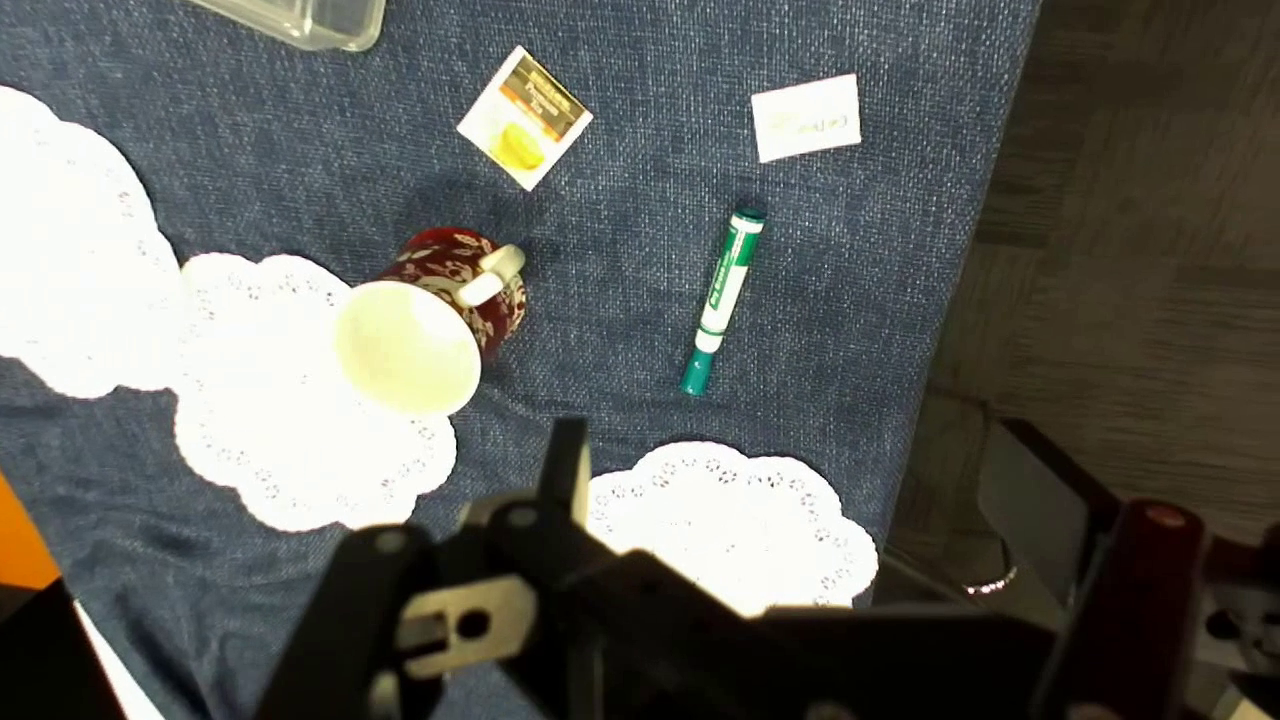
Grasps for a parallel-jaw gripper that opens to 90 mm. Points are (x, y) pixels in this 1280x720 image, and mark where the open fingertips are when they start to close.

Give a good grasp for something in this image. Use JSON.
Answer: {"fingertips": [[690, 297], [747, 312]]}

